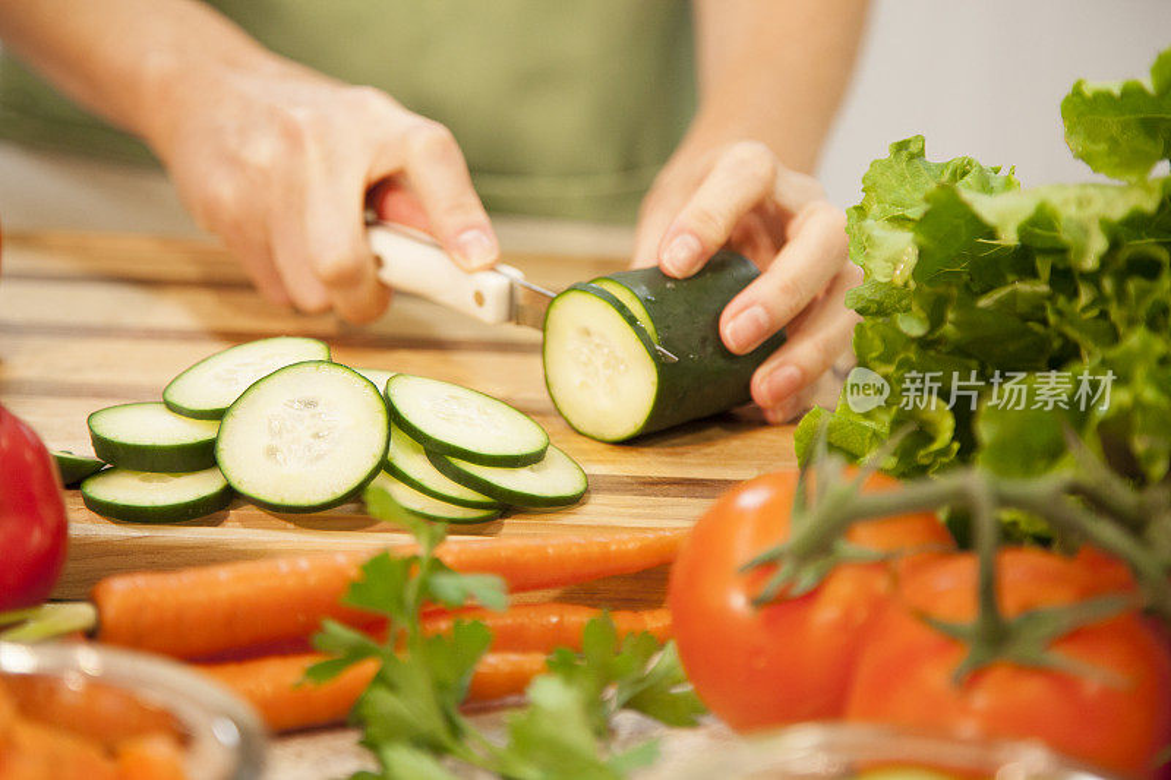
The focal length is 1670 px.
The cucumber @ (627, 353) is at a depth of 62 centimetres.
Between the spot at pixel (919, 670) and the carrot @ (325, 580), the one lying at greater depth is the carrot @ (325, 580).
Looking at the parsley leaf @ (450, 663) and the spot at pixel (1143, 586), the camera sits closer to the spot at pixel (1143, 586).
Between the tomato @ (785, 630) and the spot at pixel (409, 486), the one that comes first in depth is the tomato @ (785, 630).
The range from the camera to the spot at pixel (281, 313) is 77 centimetres.
